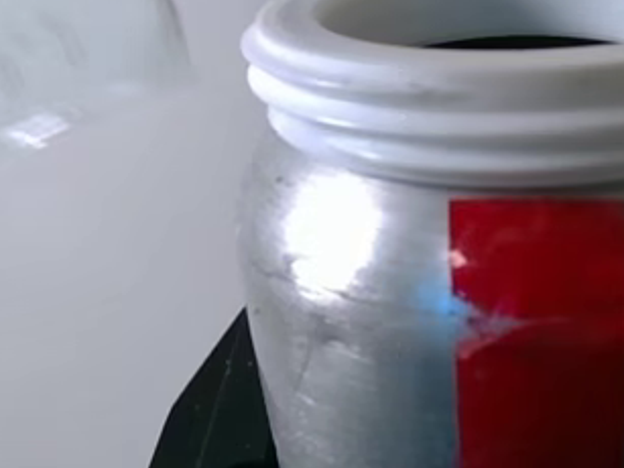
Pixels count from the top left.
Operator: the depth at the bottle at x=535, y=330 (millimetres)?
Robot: That's 59mm.
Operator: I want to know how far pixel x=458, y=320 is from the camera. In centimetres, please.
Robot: Depth: 6.1cm.
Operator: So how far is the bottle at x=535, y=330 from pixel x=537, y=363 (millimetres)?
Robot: I get 3mm.
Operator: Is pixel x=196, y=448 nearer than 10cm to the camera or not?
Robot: Yes
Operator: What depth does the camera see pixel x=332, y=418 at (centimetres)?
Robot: About 7.2cm from the camera.
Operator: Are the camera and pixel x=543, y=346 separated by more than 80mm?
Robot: No
